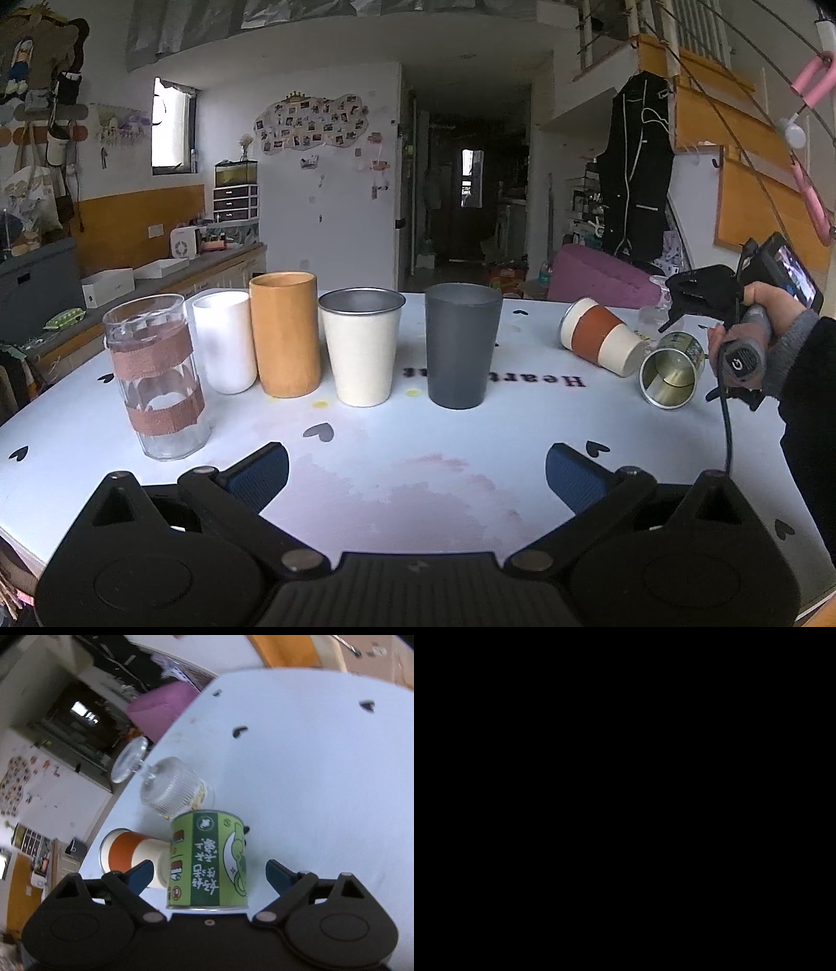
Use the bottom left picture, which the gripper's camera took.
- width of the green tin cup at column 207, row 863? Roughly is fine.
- Approximately 6 cm.
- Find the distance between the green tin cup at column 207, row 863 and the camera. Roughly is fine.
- Approximately 14 cm.
